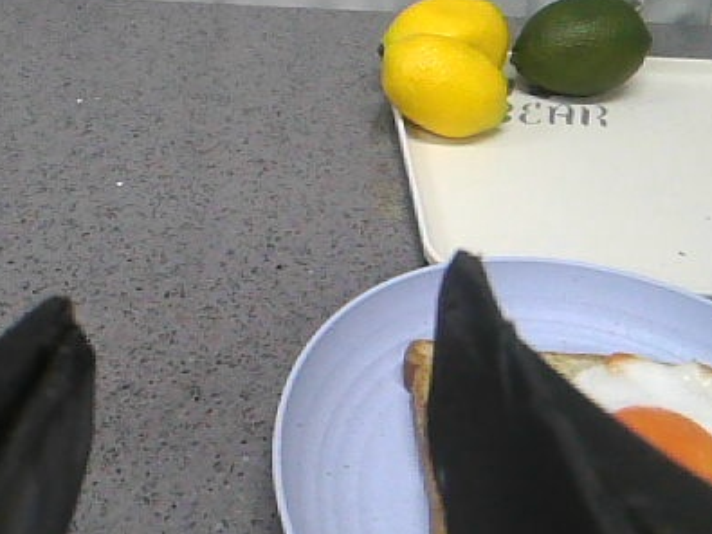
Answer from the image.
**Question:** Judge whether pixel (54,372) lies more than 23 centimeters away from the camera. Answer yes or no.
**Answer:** no

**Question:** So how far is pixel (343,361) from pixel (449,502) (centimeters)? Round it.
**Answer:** 24 centimeters

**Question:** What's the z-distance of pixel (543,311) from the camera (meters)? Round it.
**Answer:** 0.40 meters

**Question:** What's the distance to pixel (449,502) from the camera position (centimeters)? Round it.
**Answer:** 12 centimeters

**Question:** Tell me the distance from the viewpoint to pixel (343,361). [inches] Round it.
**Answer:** 14 inches

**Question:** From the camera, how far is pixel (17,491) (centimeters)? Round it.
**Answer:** 9 centimeters

